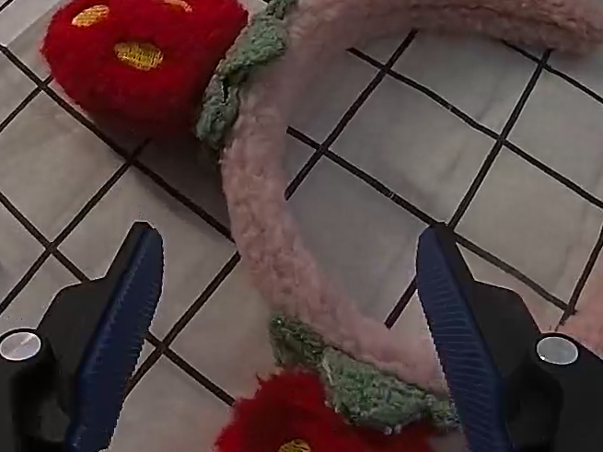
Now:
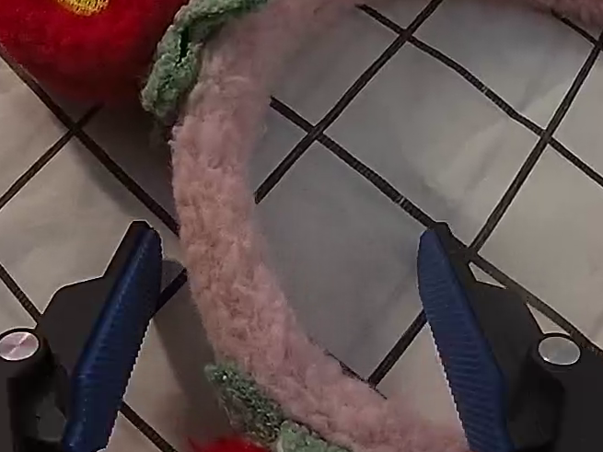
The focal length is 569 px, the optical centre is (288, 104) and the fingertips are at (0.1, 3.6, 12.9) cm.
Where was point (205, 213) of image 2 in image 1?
[255, 208]
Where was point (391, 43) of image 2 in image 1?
[375, 76]
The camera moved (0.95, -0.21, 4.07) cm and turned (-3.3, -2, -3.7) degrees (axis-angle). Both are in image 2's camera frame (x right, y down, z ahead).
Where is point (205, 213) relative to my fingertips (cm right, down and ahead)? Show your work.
In image 1: (255, 208)
Lens distortion: small
Corrected for the turn = (255, 208) rotated by (3.3, 2, 3.7) degrees = (270, 173)
Shift in x = 270 - 205 = 65 px
Pixels from centre = 270 - 288 = -18 px
Depth = (focal length * move right - pixels from centre * move ahead) / shift = (569 * 0.95 - (-18) * 4.07) / 65 = (540.55 - (-73.26)) / 65 = 613.81 / 65 = 9.4 cm
Right of the camera = (x - centre x) * depth / focal length = (205 - 288) * 9.4 / 569 = -1.4 cm
Down from the camera = (y - centre y) * depth / focal length = (213 - 104) * 9.4 / 569 = 1.8 cm
Offset = (right, down, depth) - fingertips = (-1.4, 1.8, 9.4) - (0.1, 3.6, 12.9) = (-1.5, -1.8, -3.5) cm
Between the fingers? no
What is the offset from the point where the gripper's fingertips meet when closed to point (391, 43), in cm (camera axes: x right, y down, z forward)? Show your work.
In image 1: (375, 76)
Lens distortion: small
Corrected for the turn = (375, 76) rotated by (3.3, 2, 3.7) degrees = (399, 49)
Shift in x = 399 - 391 = 8 px, too small to triangulate
Depth ≈ 14.6 cm
Right of the camera = (x - centre x) * depth / focal length = (391 - 288) * 14.6 / 569 = 2.6 cm
Down from the camera = (y - centre y) * depth / focal length = (43 - 104) * 14.6 / 569 = -1.6 cm
Offset = (right, down, depth) - fingertips = (2.6, -1.6, 14.6) - (0.1, 3.6, 12.9) = (2.5, -5.2, 1.7) cm
Between the fingers? no
